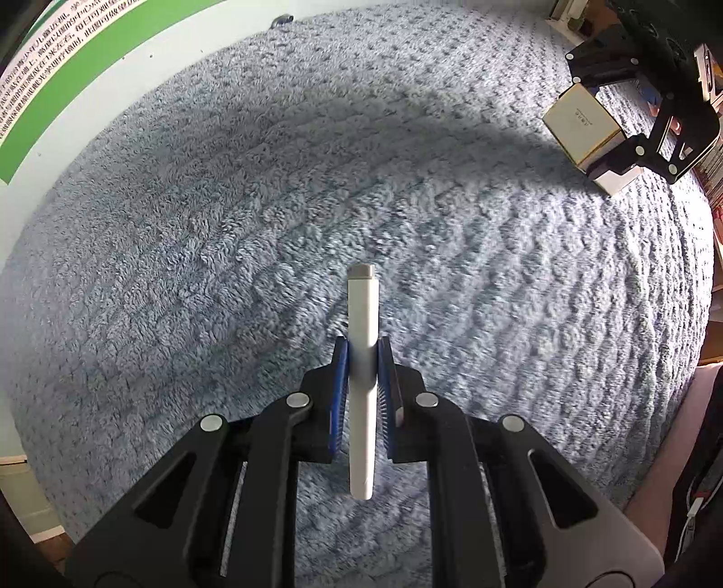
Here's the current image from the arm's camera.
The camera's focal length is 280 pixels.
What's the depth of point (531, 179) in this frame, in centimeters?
I'd say 16.9 cm.
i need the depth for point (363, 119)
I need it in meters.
I'd say 0.173 m.
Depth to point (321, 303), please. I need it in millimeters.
Approximately 141 mm.
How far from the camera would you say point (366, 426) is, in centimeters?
Maybe 10.9 cm.
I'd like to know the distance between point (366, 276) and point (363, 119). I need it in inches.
approx 5.1 in
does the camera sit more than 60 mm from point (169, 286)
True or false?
True
